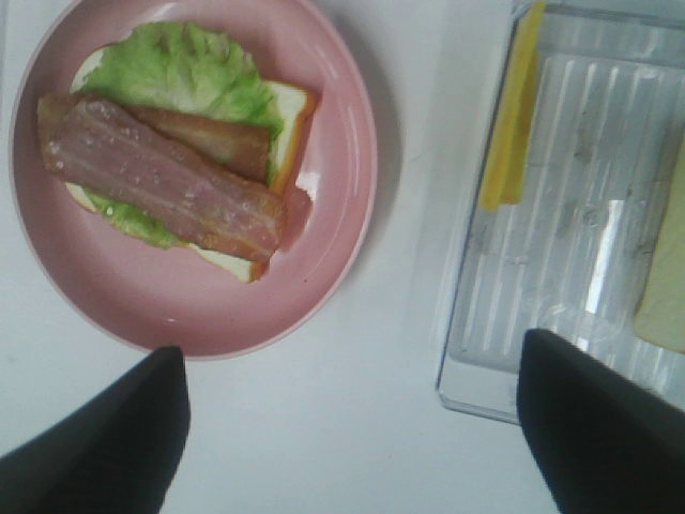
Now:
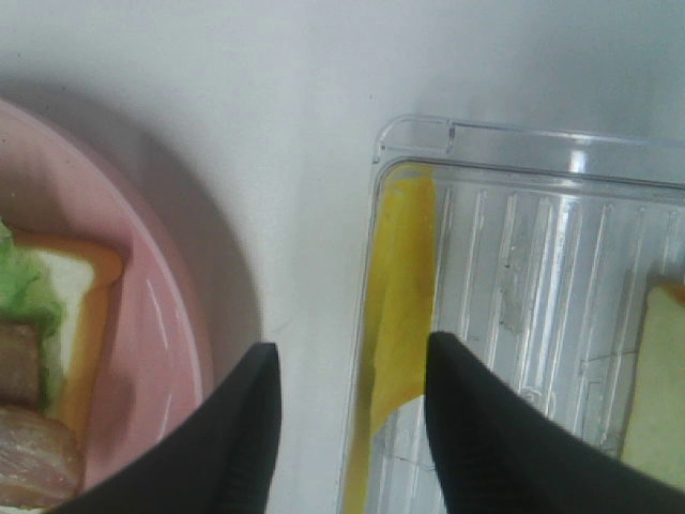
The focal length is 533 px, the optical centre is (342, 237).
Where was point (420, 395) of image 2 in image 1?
[512, 205]
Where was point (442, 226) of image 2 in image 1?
[539, 84]
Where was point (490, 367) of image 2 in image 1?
[565, 187]
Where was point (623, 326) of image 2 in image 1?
[663, 160]
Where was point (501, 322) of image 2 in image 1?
[576, 155]
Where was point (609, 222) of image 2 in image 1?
[658, 85]
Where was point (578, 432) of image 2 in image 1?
[624, 235]
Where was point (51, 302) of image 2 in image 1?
[276, 118]
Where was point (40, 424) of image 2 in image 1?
[265, 195]
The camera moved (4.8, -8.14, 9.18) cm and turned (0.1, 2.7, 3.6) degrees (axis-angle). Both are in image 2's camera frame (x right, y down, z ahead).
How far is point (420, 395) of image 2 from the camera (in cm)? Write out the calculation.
Match in image 1: (512, 205)
Lens distortion: small
Without the rotation = (512, 205) rotated by (-0.1, -2.7, -3.6) degrees = (482, 197)
Disparity in y = 197 − 395 = -198 px
Pixels from centre = 197 − 237 = -40 px
Depth = (focal length × move down − pixels from centre × move ahead) ÷ disparity = (533 × (-8.14) − (-40) × 9.18) ÷ (-198) = (-4338.62 − (-367.2)) ÷ (-198) = -3971.42 ÷ (-198) = 20.1 cm
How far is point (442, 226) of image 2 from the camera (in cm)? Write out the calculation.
Match in image 1: (539, 84)
Lens distortion: small
Without the rotation = (539, 84) rotated by (-0.1, -2.7, -3.6) degrees = (501, 76)
Disparity in y = 76 − 226 = -150 px
Pixels from centre = 76 − 237 = -161 px
Depth = (focal length × move down − pixels from centre × move ahead) ÷ disparity = (533 × (-8.14) − (-161) × 9.18) ÷ (-150) = (-4338.62 − (-1477.98)) ÷ (-150) = -2860.64 ÷ (-150) = 19.1 cm
